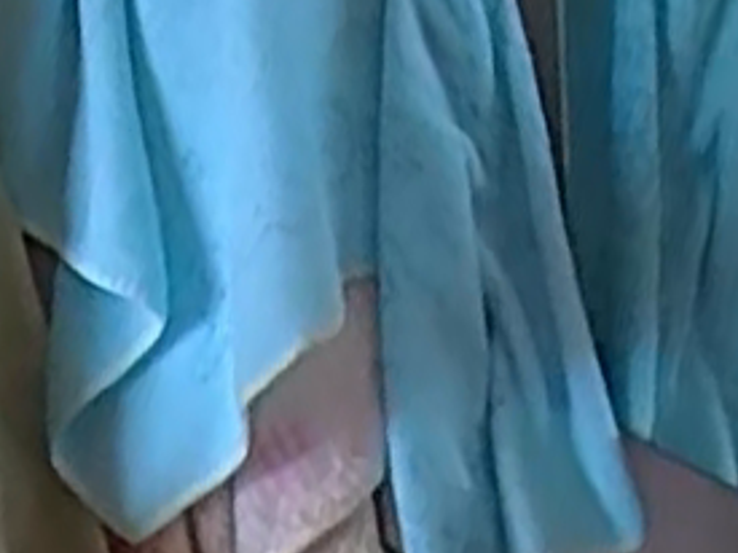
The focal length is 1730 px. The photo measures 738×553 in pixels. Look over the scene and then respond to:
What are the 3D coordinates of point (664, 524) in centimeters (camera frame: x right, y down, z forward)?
(12.8, 10.8, 76.5)

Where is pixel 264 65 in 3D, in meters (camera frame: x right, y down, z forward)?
(-0.034, -0.068, 0.559)

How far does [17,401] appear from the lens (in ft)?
1.971

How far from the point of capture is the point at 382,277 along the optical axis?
609 millimetres

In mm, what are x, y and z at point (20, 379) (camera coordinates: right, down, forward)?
(-121, 36, 600)

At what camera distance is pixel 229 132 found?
1.842ft

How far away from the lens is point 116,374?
23.01 inches

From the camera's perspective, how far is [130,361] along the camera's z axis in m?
0.579

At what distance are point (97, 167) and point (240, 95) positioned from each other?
6.6 cm

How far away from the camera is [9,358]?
1.949 ft

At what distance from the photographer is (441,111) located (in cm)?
61.6

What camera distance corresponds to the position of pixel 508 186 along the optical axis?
0.630 metres

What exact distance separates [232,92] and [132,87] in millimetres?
43

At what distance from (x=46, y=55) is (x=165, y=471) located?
14.8 cm

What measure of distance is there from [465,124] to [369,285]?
0.068 m

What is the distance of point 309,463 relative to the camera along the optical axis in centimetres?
59.8

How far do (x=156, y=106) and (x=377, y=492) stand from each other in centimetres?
15.9
